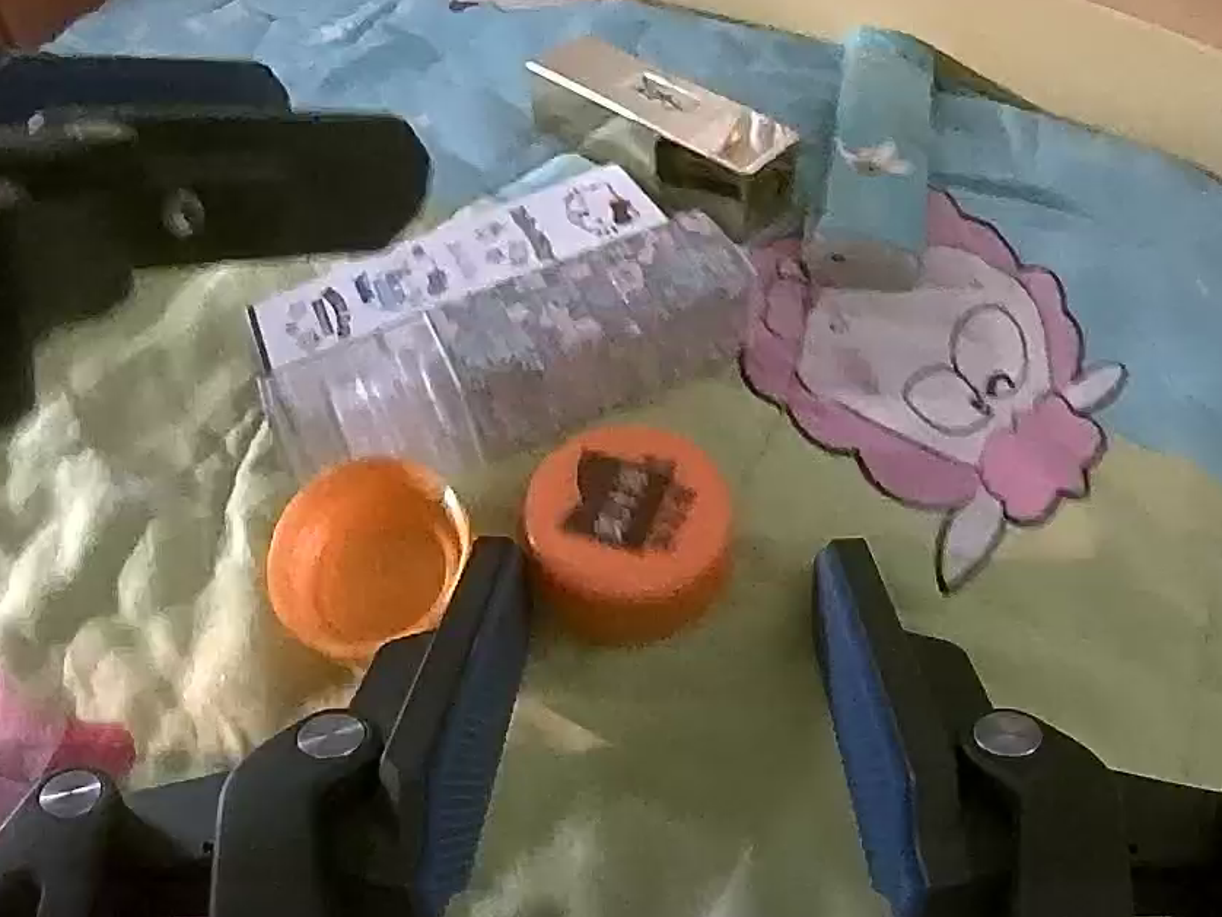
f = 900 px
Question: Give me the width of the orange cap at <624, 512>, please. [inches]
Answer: 1.1 in

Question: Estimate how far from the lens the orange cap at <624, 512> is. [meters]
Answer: 0.121 m

